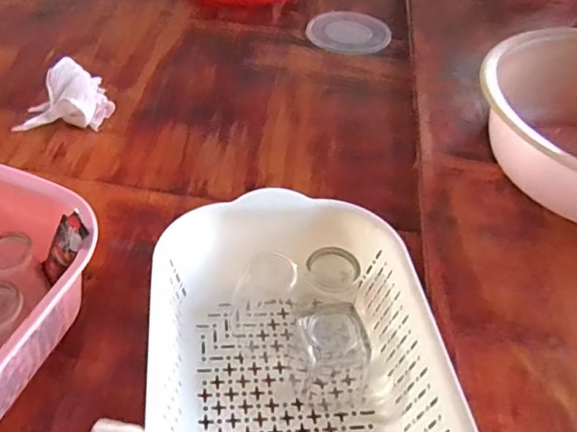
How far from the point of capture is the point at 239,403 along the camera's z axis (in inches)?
18.54

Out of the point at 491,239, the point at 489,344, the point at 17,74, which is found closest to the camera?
the point at 489,344

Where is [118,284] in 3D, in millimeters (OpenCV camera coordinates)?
(-184, 75, 551)

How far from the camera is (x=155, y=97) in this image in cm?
78.2

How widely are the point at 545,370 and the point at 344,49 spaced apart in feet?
1.981

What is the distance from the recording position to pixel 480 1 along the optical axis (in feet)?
3.351

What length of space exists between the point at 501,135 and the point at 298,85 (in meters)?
0.309

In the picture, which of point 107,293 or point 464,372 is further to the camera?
point 107,293

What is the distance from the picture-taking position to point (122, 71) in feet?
2.698

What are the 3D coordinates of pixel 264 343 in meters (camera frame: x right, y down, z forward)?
(-0.024, 0.124, 0.515)

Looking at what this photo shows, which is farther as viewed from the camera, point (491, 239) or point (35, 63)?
point (35, 63)

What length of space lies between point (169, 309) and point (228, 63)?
1.726 ft

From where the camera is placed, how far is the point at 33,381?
454 mm

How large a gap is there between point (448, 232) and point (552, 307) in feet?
0.401

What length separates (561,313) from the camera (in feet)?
1.812

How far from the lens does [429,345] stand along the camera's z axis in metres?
0.429

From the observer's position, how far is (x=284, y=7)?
3.269 feet

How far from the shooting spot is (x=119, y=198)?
2.079 ft

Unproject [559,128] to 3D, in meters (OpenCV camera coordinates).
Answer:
(0.367, -0.122, 0.768)

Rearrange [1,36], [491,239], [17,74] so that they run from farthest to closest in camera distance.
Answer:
[1,36]
[17,74]
[491,239]

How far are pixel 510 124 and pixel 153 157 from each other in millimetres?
436

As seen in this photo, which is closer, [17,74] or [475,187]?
[475,187]

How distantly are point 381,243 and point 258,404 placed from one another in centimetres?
18.4
